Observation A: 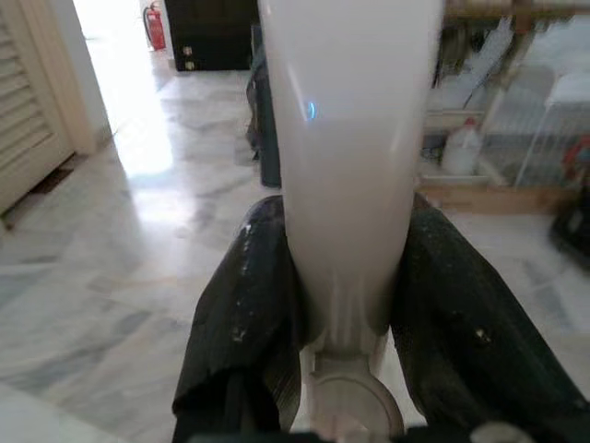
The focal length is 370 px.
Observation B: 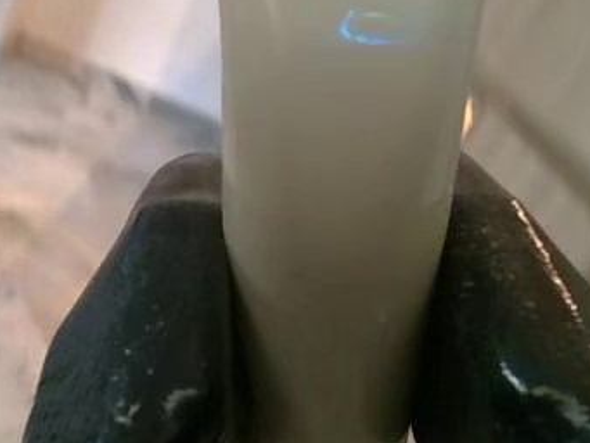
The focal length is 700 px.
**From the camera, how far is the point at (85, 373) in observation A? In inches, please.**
The point at (85, 373) in observation A appears at a camera distance of 35.3 inches.

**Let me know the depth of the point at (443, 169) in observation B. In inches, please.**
The range from the camera to the point at (443, 169) in observation B is 2.4 inches.

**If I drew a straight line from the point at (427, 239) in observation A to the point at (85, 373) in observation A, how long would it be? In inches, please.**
The distance of the point at (427, 239) in observation A from the point at (85, 373) in observation A is about 41.4 inches.

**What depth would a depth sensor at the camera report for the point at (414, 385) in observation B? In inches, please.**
The z-distance from the camera to the point at (414, 385) in observation B is 2.7 inches.

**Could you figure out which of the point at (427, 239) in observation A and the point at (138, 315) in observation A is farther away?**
Looking at the point at (427, 239) in observation A and the point at (138, 315) in observation A, the one further back is the point at (138, 315) in observation A.

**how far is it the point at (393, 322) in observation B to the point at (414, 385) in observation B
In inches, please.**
The direct distance between the point at (393, 322) in observation B and the point at (414, 385) in observation B works out to 0.3 inches.

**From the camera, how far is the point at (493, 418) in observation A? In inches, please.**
The point at (493, 418) in observation A sits 3.3 inches from the camera.

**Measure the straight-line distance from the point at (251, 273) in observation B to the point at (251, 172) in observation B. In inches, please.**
A straight line from the point at (251, 273) in observation B to the point at (251, 172) in observation B would be 0.4 inches long.

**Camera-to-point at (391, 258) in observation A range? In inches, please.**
The z-distance from the camera to the point at (391, 258) in observation A is 2.5 inches.

